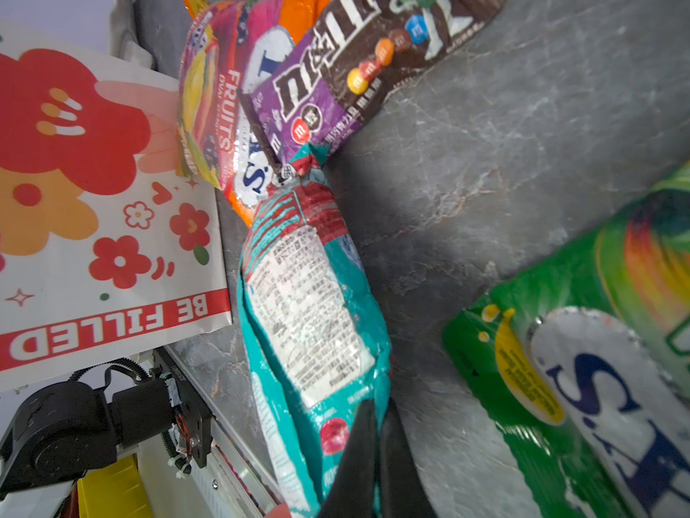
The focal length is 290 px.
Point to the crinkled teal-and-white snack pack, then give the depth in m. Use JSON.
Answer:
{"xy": [311, 304], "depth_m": 0.102}

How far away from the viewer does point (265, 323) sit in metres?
0.111

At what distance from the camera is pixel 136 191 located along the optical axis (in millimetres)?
232

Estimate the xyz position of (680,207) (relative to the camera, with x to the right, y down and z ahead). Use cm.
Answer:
(7.3, -1.0, 5.5)

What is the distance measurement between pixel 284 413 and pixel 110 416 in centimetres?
36.8

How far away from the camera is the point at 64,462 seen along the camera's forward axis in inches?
12.75

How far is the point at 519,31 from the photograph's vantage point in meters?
0.091

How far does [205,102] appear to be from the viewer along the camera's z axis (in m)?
0.199

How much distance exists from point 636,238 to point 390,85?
10.4cm

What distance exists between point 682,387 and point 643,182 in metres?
0.051

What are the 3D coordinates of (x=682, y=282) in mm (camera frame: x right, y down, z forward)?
(70, 5, 53)

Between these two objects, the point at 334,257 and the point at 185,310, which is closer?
the point at 334,257

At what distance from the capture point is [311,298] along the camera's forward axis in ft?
0.337

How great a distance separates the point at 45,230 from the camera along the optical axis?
7.67 inches

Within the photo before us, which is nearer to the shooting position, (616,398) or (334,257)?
(616,398)

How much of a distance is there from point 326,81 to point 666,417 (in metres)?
0.146

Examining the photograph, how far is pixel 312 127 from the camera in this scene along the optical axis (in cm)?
13.7

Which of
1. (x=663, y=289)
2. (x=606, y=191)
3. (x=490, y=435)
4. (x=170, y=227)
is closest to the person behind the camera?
(x=663, y=289)
